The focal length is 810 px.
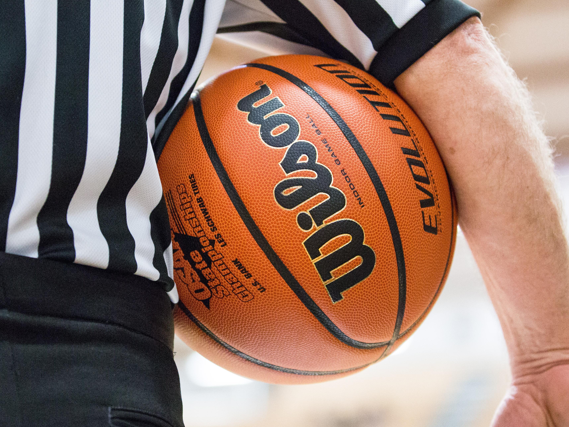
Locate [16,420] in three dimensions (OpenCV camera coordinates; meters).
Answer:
(-0.27, 0.21, 0.80)

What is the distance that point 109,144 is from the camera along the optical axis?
93 centimetres

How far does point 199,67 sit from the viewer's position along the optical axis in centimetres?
114

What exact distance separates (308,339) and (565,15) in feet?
20.6

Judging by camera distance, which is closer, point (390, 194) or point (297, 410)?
point (390, 194)

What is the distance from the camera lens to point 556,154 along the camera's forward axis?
155cm

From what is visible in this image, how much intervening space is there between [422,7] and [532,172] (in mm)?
303

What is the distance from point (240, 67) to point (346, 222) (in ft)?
1.15

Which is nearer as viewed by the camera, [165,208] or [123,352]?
[123,352]

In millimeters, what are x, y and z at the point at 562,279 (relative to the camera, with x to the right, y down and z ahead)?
(434, 103, 1300)

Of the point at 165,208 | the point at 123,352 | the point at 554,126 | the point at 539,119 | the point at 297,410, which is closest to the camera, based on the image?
the point at 123,352

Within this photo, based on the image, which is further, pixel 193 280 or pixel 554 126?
pixel 554 126

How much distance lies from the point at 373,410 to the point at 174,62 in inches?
371

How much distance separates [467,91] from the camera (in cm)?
121

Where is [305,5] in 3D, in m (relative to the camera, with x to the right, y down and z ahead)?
(0.03, -0.32, 1.25)

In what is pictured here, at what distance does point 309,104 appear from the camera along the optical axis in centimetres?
122

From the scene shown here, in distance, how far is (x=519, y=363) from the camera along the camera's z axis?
4.56 feet

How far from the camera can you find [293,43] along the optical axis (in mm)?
1391

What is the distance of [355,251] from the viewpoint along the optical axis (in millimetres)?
1158

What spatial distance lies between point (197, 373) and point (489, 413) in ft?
12.3

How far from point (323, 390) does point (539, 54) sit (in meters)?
4.92

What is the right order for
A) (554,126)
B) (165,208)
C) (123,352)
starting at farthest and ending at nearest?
(554,126), (165,208), (123,352)

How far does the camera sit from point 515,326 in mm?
1363
